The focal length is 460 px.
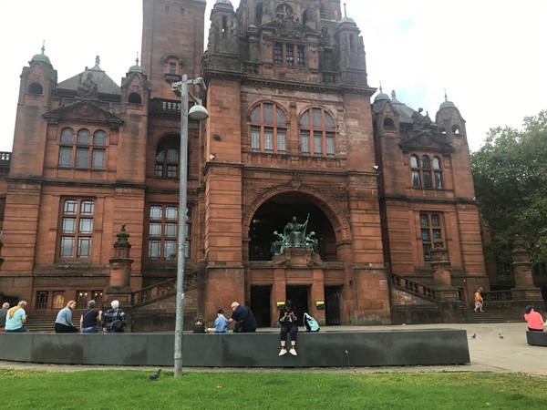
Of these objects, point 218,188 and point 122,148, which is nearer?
point 218,188

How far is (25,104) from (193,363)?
2586 cm

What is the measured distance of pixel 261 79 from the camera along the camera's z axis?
1134 inches

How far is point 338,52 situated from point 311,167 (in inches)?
358

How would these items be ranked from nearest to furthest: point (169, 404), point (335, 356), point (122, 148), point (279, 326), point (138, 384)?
point (169, 404)
point (138, 384)
point (335, 356)
point (279, 326)
point (122, 148)

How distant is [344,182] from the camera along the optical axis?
94.7 ft

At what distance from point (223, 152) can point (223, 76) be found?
489 cm

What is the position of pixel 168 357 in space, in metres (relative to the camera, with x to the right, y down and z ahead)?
(-2.93, 4.24, 12.65)

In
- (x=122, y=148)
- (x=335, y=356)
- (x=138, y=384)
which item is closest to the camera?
(x=138, y=384)

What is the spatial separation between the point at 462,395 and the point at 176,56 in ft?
128

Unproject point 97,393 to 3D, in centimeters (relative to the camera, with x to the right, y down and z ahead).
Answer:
(-335, 357, 864)

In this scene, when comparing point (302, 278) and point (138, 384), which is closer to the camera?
point (138, 384)

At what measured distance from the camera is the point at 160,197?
1272 inches

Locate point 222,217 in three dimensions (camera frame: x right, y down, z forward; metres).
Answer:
(-2.88, 0.70, 25.95)

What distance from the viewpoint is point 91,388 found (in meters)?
9.09

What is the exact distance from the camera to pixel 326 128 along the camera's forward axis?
97.6ft

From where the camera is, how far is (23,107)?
30688 millimetres

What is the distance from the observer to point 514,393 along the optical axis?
8680mm

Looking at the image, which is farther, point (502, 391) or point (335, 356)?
point (335, 356)

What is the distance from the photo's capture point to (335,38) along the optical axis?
32406mm

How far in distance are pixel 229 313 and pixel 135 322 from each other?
491cm

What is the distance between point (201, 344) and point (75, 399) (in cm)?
464

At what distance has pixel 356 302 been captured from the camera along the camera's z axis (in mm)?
26703
